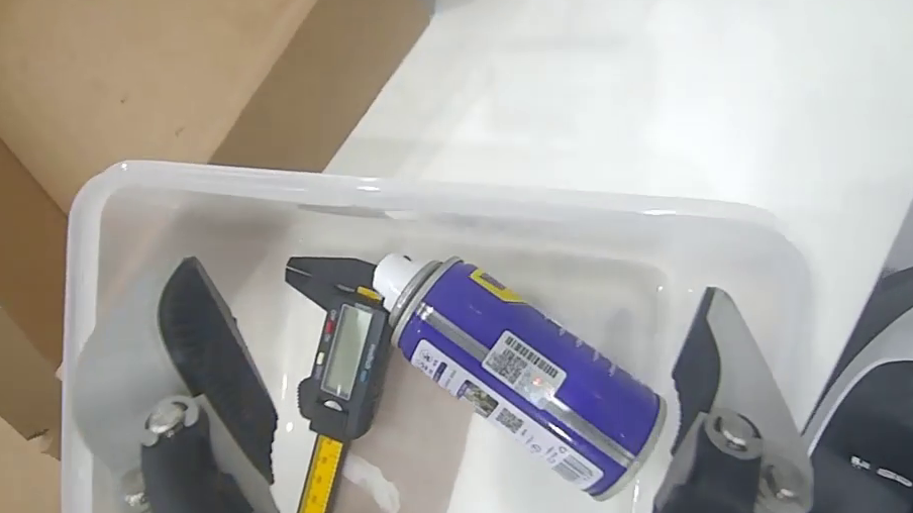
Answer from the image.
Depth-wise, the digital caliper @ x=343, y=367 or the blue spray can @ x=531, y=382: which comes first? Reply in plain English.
In the comparison between the digital caliper @ x=343, y=367 and the blue spray can @ x=531, y=382, the closer to the camera is the blue spray can.

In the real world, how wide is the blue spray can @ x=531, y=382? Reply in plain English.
The width of the blue spray can @ x=531, y=382 is 41 mm.

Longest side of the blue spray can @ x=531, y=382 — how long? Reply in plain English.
The true length of the blue spray can @ x=531, y=382, not its pixel size, is 115 mm.

